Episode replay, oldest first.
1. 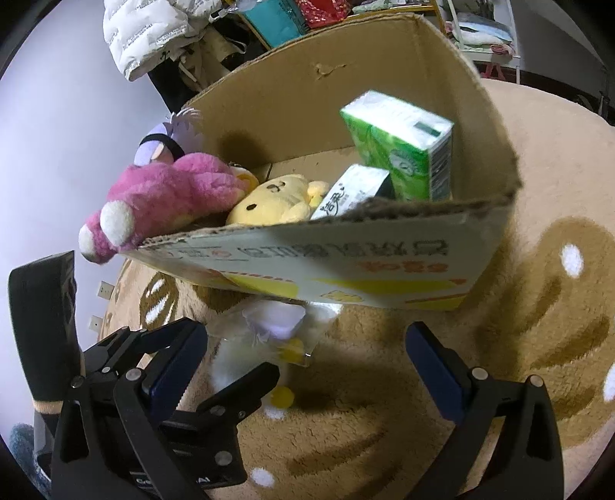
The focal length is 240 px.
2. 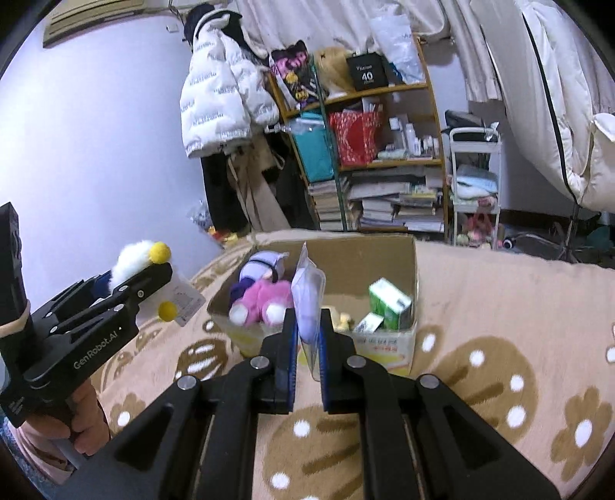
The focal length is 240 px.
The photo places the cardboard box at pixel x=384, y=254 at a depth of 31 cm.
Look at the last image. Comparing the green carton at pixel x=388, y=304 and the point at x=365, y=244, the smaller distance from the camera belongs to the green carton at pixel x=388, y=304.
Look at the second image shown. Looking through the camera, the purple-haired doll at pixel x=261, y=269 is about 30 cm away.
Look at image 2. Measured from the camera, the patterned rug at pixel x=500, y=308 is 26 cm away.
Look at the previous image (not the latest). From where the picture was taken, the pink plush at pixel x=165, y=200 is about 10 cm away.
